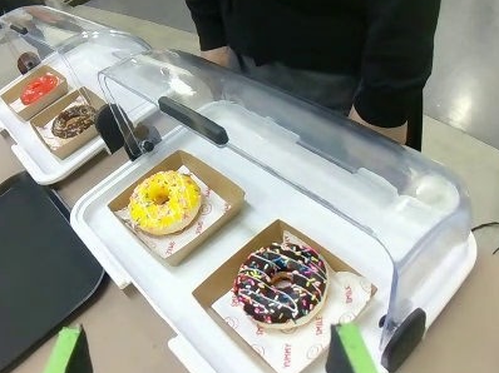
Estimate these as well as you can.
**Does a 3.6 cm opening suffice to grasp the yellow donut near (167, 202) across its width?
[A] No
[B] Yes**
A

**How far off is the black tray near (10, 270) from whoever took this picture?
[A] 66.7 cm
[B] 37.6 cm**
A

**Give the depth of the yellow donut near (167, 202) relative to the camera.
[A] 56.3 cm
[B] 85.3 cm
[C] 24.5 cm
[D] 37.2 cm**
A

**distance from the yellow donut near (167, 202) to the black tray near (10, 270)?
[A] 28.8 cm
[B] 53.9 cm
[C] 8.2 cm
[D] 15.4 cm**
A

